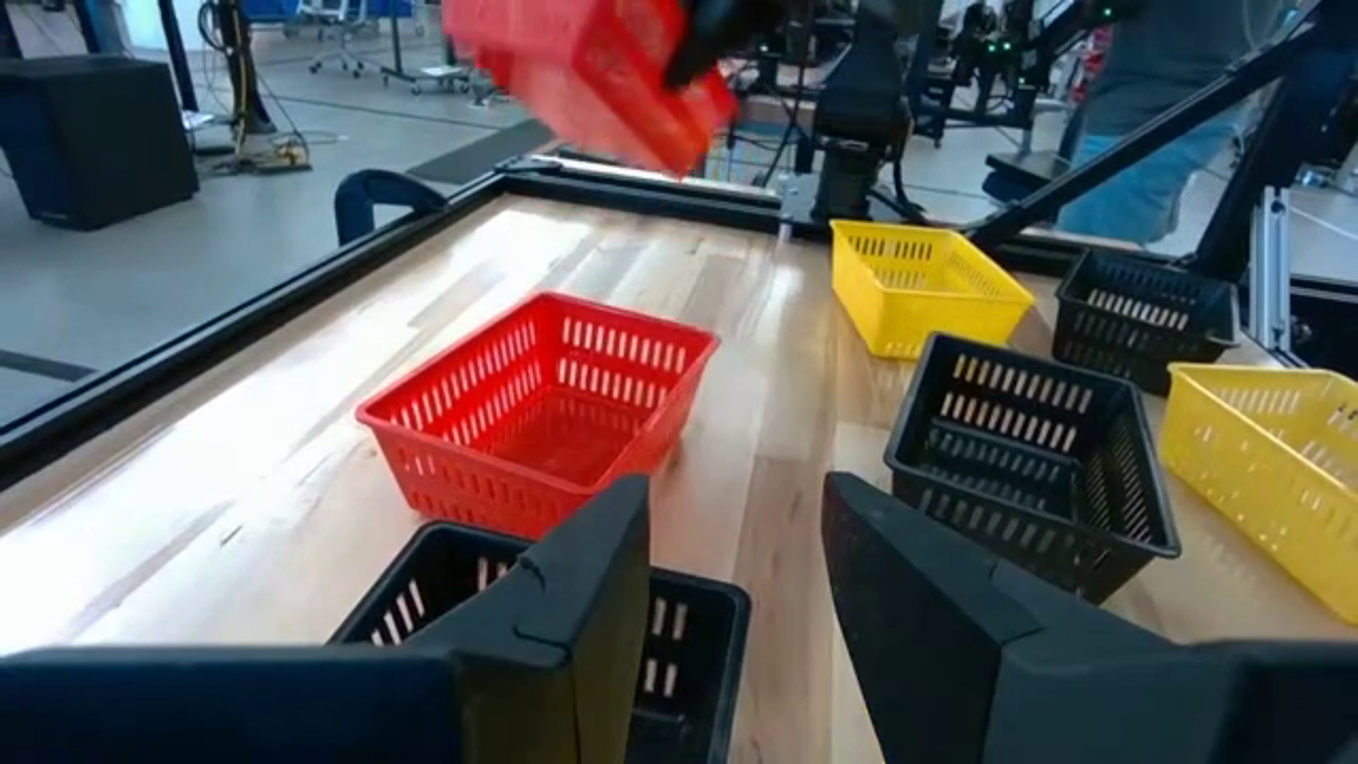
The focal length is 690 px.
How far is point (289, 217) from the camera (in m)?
3.14
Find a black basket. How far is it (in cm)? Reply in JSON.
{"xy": [1176, 330], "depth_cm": 47.5}
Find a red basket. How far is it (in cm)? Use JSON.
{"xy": [544, 406], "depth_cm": 40.2}
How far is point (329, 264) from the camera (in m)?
0.51
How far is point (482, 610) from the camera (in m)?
0.06
